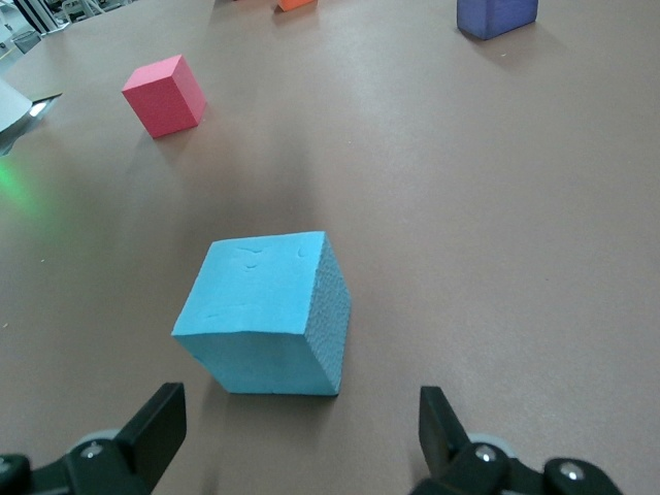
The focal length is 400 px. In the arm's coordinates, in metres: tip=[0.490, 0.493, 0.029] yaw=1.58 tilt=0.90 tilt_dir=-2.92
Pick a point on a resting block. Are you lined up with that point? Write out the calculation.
Resting block: at (262, 320)
Where the gripper would land if lowered straight down: (329, 425)
Offset right in the image ≈ -0.013 m
Offset up in the image ≈ 0.025 m
Image right, in the arm's axes = (cos(yaw), sin(yaw)) = (cos(1.58), sin(1.58)) = (-0.009, 1.000)
Image up, in the arm's axes = (-sin(yaw), cos(yaw)) = (-1.000, -0.009)
Move = offset right · image right + offset up · image up = -0.013 · (-0.009, 1.000) + 0.025 · (-1.000, -0.009) = (-0.025, -0.013) m
New position = tip + move = (0.490, 0.493) + (-0.025, -0.013) = (0.465, 0.480) m
Distance to move = √((-0.025)² + (-0.013)²) = 0.028 m
Lined up (within 0.02 m)? 0.028 ≥ 0.02, so no
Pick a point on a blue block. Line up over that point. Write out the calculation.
Blue block: at (485, 20)
Where the gripper would land if lowered straight down: (329, 425)
Offset right in the image ≈ 0.170 m
Offset up in the image ≈ 0.366 m
Image right, in the arm's axes = (cos(yaw), sin(yaw)) = (cos(1.58), sin(1.58)) = (-0.009, 1.000)
Image up, in the arm's axes = (-sin(yaw), cos(yaw)) = (-1.000, -0.009)
Move = offset right · image right + offset up · image up = 0.170 · (-0.009, 1.000) + 0.366 · (-1.000, -0.009) = (-0.368, 0.167) m
New position = tip + move = (0.490, 0.493) + (-0.368, 0.167) = (0.122, 0.660) m
Distance to move = √((-0.368)² + 0.167²) = 0.404 m
Lined up to begin with (within 0.02 m)? 0.404 ≥ 0.02, so no
